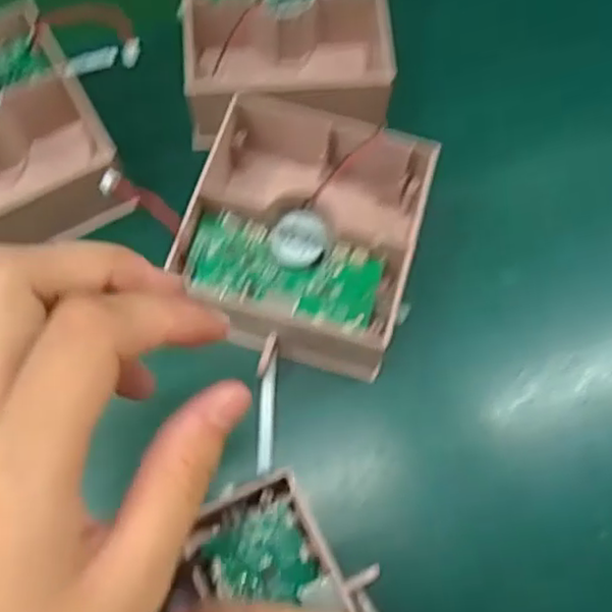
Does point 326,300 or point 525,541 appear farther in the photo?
point 525,541

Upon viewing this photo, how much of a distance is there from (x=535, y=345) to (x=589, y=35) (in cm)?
27.9

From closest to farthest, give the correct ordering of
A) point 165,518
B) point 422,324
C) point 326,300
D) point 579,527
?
point 165,518
point 326,300
point 579,527
point 422,324

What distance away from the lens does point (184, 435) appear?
0.578 ft

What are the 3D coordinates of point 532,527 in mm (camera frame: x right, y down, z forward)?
(200, 196, 633)

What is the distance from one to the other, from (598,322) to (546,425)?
0.339ft

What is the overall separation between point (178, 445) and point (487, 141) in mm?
571

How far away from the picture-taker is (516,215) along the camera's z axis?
67.1 centimetres

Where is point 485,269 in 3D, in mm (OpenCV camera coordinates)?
(176, -36, 691)

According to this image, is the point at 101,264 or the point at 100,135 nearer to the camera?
the point at 101,264

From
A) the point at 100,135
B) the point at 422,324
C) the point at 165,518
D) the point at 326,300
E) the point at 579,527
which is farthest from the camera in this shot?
the point at 422,324

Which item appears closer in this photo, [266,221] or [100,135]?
[266,221]

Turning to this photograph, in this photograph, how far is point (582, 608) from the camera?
60.1cm

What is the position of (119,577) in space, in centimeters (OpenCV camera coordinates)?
(-4.2, 6.1, 16.2)

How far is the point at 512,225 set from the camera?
0.676 metres

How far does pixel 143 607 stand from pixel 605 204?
1.878 ft

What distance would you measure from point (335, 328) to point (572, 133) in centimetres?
42.8

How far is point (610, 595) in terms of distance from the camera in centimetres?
58.9

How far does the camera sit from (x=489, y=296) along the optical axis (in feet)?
2.262

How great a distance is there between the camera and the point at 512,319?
0.673 m

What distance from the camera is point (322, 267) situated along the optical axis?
0.317m

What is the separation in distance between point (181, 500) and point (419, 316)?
1.791 feet

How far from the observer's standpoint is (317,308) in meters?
0.307
